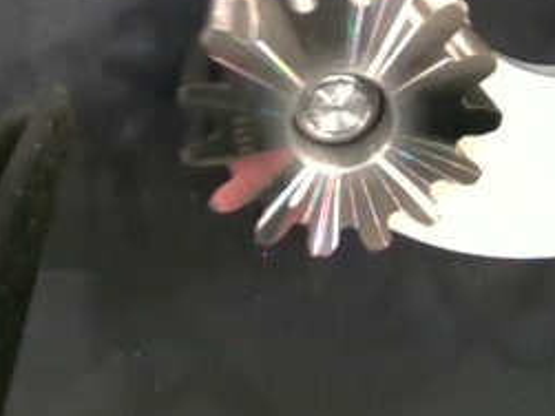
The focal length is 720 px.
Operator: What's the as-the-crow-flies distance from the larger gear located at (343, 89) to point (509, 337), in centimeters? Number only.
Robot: 10.3
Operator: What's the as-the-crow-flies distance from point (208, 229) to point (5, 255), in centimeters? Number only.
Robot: 7.3
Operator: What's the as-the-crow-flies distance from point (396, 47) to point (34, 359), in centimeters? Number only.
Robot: 12.7
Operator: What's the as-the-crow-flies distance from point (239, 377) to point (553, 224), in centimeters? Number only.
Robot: 8.5
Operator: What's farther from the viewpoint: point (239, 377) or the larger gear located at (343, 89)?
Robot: point (239, 377)
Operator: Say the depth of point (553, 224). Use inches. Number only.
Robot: 6.5
